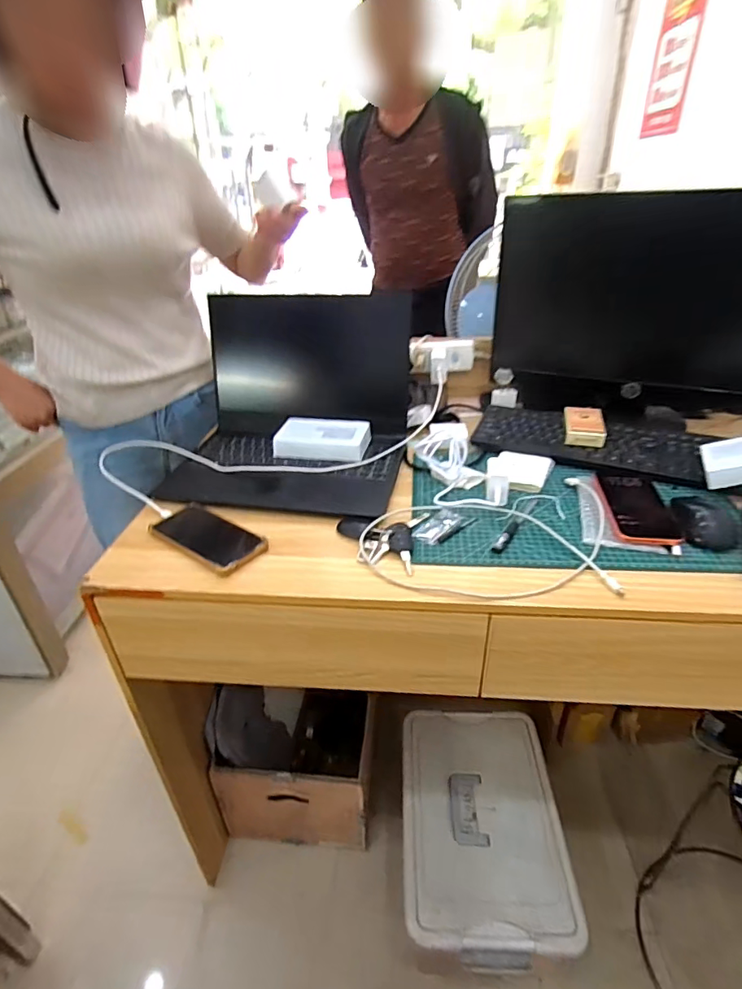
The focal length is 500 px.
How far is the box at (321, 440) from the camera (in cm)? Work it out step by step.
Edge pixels: (272, 438), (370, 443)
Actual span: about 16.5 cm
Span in the image = sqrt((370 - 272)^2 + (443 - 438)^2) = 98 px
Distance = focal length * actual span / span in the image = 500 * 16.5 / 98 = 84.2 cm
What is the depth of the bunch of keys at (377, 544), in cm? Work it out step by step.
Edge pixels: (340, 521), (426, 521)
Actual span: about 11.5 cm
Span in the image = 426 - 340 = 86 px
Distance = focal length * actual span / span in the image = 500 * 11.5 / 86 = 66.9 cm
